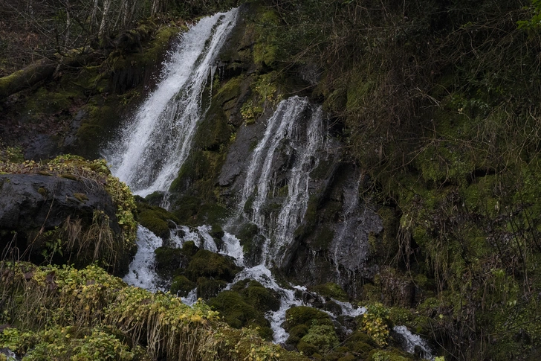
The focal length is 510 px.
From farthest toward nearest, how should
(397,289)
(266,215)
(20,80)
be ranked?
(20,80) > (266,215) > (397,289)

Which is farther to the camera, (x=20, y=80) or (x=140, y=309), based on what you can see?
(x=20, y=80)

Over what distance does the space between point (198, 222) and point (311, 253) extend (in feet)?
8.17

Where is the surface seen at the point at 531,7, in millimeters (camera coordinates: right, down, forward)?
(3587, -2367, 7070)

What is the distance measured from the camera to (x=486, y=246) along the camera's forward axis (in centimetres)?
752

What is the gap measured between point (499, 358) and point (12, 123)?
13.5 metres

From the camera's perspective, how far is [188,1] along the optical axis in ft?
64.0

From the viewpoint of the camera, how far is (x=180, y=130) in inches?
539

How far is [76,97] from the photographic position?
52.0 ft

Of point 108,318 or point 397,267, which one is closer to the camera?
point 108,318

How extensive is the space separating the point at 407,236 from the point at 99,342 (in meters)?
4.11

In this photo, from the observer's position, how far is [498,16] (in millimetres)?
8242

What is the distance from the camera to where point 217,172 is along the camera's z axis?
12016 millimetres

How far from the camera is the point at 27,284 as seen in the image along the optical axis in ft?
19.3

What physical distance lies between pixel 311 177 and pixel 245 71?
4728mm

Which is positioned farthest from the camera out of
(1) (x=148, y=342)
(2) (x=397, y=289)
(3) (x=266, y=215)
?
(3) (x=266, y=215)

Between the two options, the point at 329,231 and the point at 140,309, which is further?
the point at 329,231

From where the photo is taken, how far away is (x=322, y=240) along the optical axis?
9.95m

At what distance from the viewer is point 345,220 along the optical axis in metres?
10.2

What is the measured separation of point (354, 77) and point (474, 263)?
203 inches

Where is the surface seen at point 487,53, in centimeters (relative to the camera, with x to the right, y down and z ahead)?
(348, -204, 827)

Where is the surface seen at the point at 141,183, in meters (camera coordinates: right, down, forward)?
(-3.19, 0.07, 12.76)

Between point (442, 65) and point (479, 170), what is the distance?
6.98 feet
